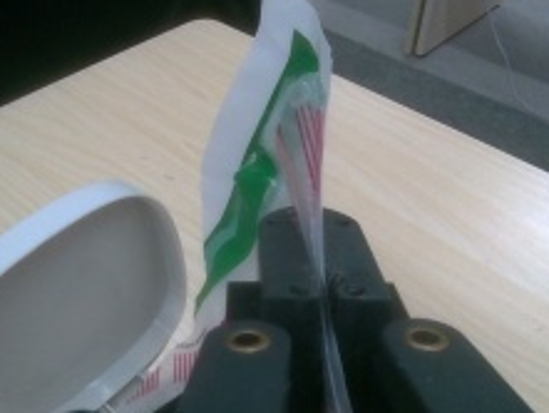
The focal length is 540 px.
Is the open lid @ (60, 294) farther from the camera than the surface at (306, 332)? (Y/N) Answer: Y
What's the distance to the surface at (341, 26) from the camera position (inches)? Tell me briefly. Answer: The surface at (341, 26) sits 75.7 in from the camera.
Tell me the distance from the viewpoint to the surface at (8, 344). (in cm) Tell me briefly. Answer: Relative to the camera, the surface at (8, 344) sits at a depth of 14.3 cm.
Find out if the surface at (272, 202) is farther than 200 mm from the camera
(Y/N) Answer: N
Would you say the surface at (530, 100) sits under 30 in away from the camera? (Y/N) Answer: N
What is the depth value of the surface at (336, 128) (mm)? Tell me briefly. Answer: The camera sees the surface at (336, 128) at a depth of 463 mm.
